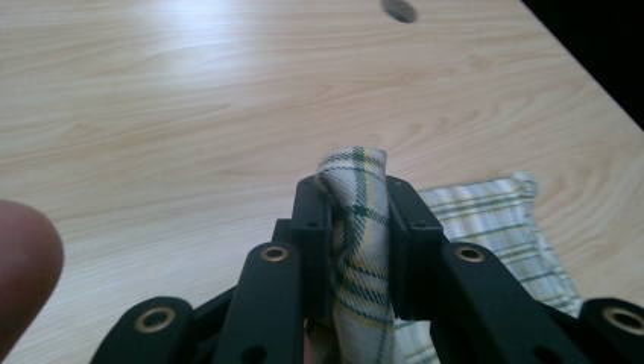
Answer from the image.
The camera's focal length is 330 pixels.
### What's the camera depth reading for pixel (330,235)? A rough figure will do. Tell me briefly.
Depth: 3 inches.

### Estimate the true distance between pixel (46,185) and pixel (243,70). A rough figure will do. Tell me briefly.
Roughly 7 inches.

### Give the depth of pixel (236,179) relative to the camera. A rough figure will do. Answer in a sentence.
I'd say 9 inches.

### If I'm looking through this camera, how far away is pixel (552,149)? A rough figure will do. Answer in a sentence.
I'd say 14 inches.

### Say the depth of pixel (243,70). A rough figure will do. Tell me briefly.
Approximately 11 inches.

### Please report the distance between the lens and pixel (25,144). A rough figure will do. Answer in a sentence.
Its depth is about 8 inches.

